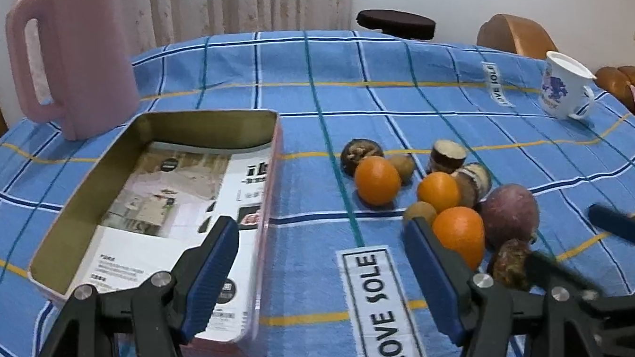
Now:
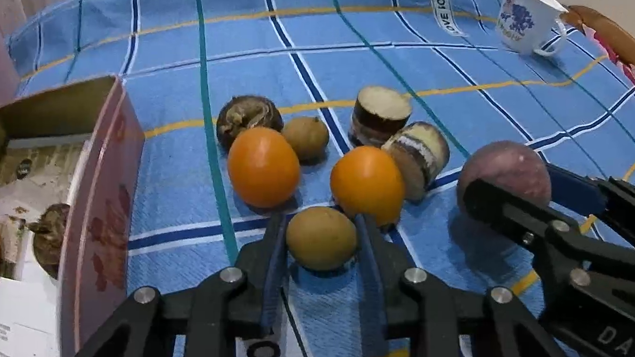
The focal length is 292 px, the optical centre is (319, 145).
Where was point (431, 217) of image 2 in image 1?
hidden
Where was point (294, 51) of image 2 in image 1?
[386, 114]
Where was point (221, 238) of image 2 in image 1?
[347, 220]
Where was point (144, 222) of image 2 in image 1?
[290, 209]
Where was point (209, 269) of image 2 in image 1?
[341, 237]
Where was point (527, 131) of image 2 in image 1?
[551, 175]
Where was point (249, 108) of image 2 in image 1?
[366, 146]
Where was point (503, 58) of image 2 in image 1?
[541, 123]
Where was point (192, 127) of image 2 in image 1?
[319, 156]
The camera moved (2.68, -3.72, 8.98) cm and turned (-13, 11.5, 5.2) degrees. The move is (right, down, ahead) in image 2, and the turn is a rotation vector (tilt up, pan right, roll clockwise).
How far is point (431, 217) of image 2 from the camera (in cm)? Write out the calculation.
Match in image 1: hidden, so can't triangulate
Depth by eye ≈ 14.5 cm
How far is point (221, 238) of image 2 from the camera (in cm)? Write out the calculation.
Match in image 1: (347, 220)
Lens distortion: too large to triangulate
Depth by eye ≈ 12.7 cm
